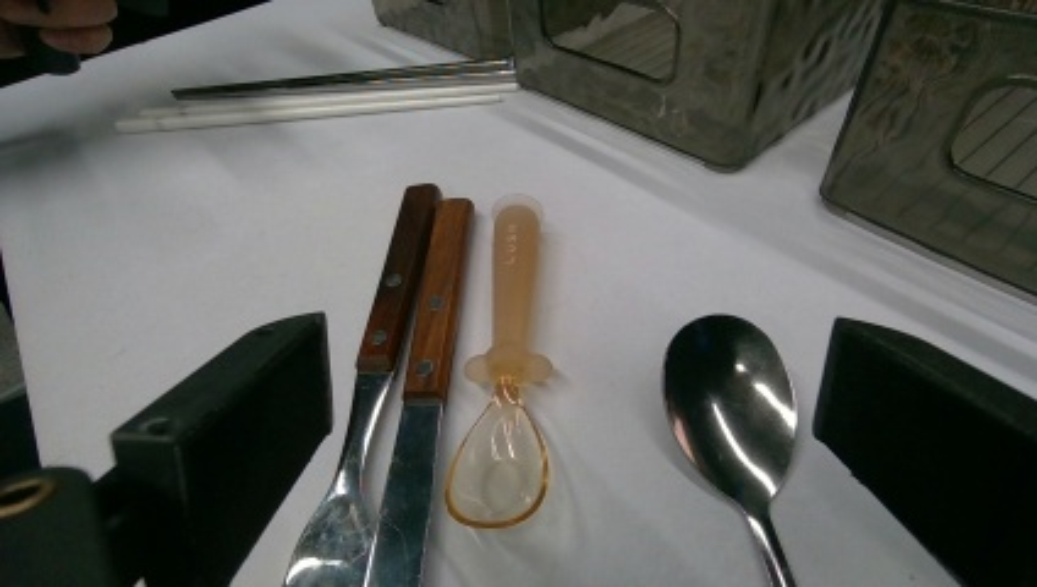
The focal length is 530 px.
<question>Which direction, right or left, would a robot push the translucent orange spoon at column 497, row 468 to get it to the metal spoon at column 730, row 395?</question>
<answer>Right</answer>
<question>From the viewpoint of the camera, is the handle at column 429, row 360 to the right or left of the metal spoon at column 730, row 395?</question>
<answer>Left</answer>
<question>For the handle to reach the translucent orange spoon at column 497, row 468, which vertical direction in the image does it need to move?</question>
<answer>Down</answer>
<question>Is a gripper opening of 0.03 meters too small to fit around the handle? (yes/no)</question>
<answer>No</answer>
